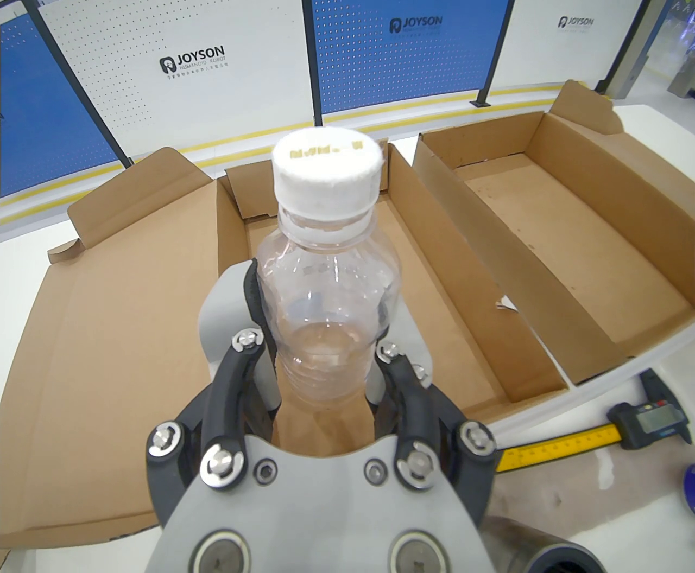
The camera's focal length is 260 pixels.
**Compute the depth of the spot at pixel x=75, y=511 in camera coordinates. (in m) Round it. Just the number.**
0.16

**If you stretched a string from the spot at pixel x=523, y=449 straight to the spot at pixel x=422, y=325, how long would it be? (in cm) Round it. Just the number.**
12

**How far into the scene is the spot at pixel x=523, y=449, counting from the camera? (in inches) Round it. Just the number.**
7

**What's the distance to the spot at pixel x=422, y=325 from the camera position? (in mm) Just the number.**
257

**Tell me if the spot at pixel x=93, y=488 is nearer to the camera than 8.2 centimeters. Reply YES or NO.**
NO

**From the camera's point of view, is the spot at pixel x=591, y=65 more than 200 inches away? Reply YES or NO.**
NO

